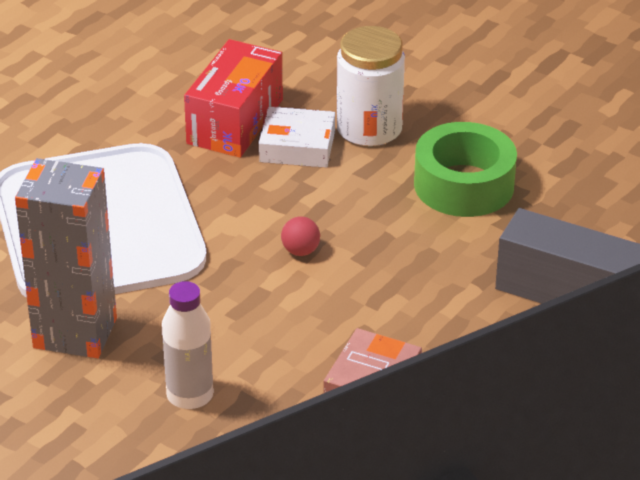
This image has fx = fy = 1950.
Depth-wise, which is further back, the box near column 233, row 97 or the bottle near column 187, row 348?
the box
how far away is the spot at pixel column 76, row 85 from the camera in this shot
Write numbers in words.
two hundred thirty-eight centimetres
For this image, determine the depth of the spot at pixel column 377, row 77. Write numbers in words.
two hundred twenty-two centimetres
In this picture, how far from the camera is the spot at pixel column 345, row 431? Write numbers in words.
one hundred forty-one centimetres
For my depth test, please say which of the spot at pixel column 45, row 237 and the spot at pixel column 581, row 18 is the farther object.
the spot at pixel column 581, row 18
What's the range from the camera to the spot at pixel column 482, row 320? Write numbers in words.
two hundred six centimetres
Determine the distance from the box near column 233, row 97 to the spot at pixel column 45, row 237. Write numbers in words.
forty centimetres
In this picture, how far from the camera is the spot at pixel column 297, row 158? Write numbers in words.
two hundred twenty-five centimetres
